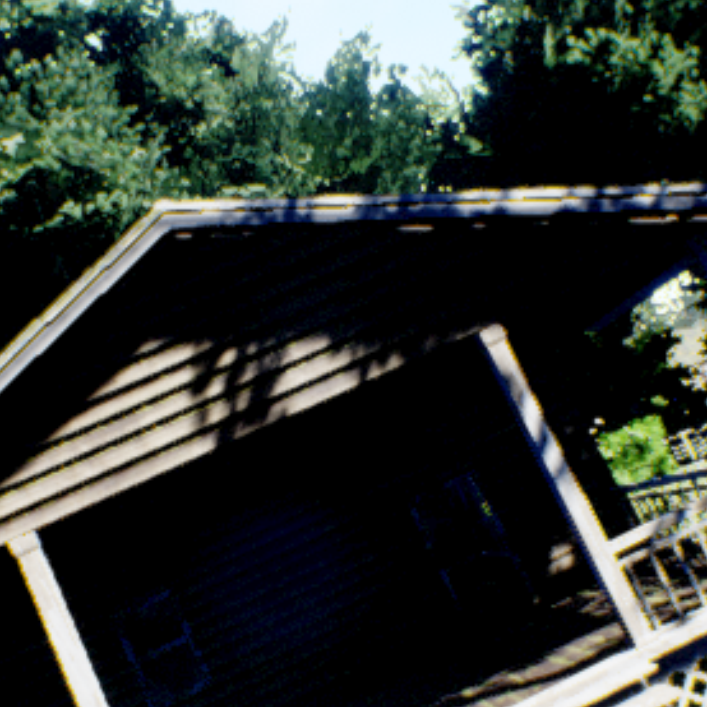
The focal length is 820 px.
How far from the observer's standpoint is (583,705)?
764cm

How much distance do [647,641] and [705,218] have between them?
4.36 m

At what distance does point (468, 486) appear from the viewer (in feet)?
69.4

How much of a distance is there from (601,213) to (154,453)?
16.1 ft

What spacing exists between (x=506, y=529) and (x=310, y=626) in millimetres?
3460

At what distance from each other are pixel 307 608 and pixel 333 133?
1748 centimetres

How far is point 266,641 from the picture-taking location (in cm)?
1207

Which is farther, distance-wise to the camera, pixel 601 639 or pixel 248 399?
pixel 601 639

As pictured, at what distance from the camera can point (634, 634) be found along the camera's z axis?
25.5ft

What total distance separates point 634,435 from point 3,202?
22581 millimetres

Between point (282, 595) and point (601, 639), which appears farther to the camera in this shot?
point (282, 595)

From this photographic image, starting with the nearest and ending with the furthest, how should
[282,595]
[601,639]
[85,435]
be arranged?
1. [85,435]
2. [601,639]
3. [282,595]

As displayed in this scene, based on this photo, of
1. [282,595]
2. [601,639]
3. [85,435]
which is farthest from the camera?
[282,595]

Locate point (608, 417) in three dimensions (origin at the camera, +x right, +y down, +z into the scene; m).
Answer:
(18.60, 5.11, 61.77)

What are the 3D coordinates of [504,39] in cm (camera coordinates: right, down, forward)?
(656, -1382, 3926)

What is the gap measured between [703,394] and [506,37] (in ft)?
93.4

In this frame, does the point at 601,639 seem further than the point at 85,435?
Yes

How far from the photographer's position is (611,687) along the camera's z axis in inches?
286

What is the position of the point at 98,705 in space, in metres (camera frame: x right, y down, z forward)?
(-2.38, 3.28, 7.09)

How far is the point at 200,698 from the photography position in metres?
11.8

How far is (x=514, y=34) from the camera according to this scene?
39124 millimetres

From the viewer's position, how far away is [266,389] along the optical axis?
8.01 m

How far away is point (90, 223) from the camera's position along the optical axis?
21052 millimetres
